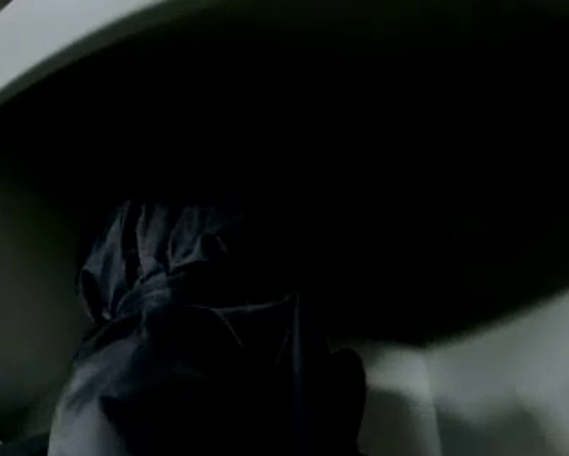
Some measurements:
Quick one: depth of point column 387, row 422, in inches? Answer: ~7 inches
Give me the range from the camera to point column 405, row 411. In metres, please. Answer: ~0.18 metres
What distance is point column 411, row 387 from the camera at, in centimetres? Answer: ~20 centimetres
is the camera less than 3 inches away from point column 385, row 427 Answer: no
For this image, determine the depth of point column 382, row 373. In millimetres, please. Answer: ~219 millimetres
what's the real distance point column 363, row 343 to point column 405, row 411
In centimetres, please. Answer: ~8 centimetres
